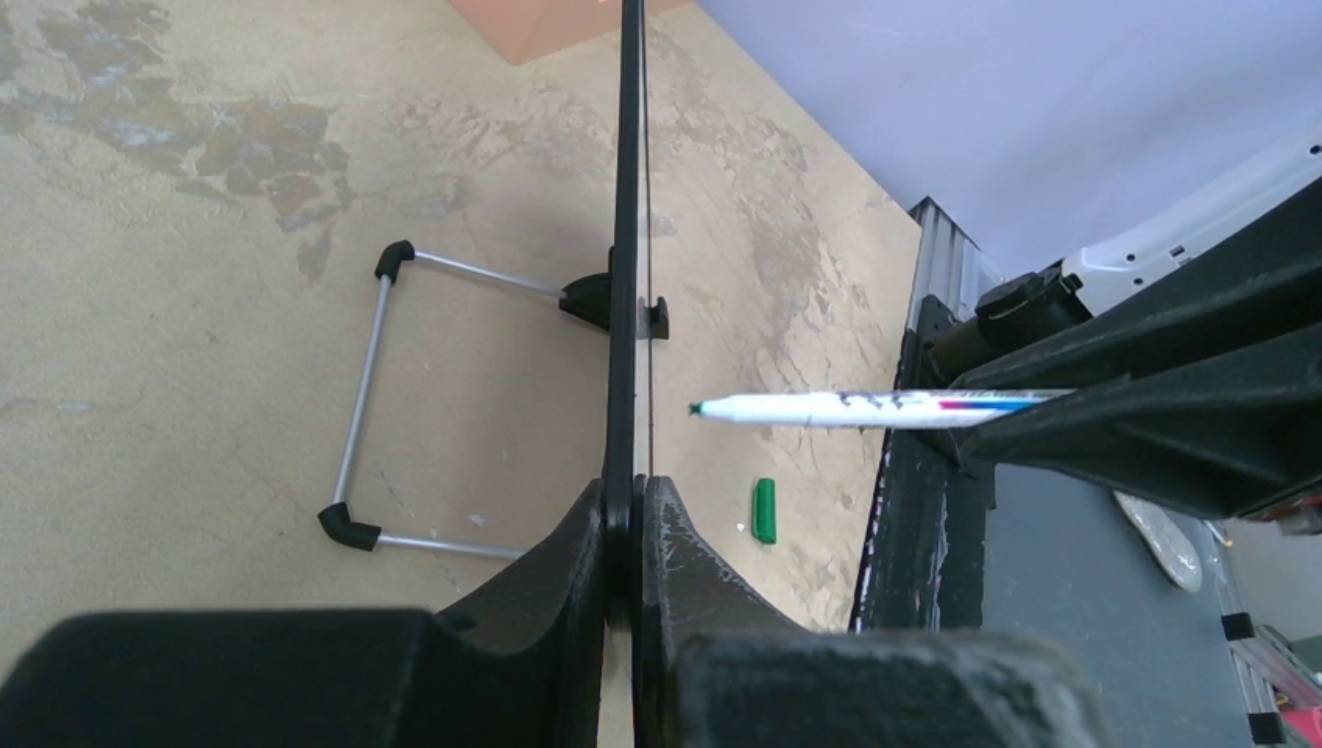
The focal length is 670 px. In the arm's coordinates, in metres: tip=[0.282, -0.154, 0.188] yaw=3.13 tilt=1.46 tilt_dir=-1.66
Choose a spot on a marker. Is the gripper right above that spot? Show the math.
Marker: at (911, 409)
Spot straight below the gripper: (416, 653)
Offset right in the picture ≈ 0.072 m
Offset up in the picture ≈ 0.034 m
Picture right, in the arm's axes = (cos(yaw), sin(yaw)) = (cos(3.13), sin(3.13)) = (-1.000, 0.012)
Picture up, in the arm's axes = (-sin(yaw), cos(yaw)) = (-0.012, -1.000)
Move = offset right × picture right + offset up × picture up = 0.072 × (-1.000, 0.012) + 0.034 × (-0.012, -1.000) = (-0.072, -0.033) m
New position = tip + move = (0.282, -0.154) + (-0.072, -0.033) = (0.210, -0.187) m
Length of the move = √((-0.072)² + (-0.033)²) = 0.079 m
Lined up (within 0.02 m)? 0.079 ≥ 0.02, so no
